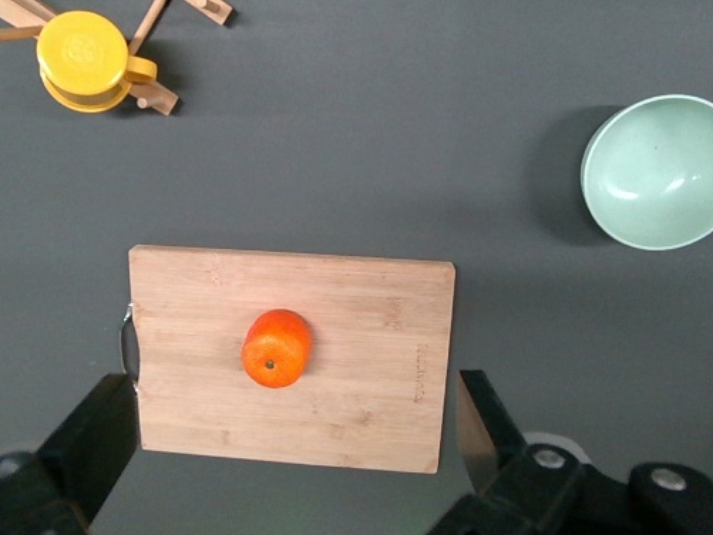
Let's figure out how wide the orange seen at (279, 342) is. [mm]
Approximately 61 millimetres

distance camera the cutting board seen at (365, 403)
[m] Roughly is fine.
Approximately 0.58 metres

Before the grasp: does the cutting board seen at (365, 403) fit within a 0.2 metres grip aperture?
No

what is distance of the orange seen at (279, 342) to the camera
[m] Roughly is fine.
Approximately 0.52 metres

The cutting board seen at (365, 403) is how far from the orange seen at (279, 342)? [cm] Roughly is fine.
Approximately 13 centimetres

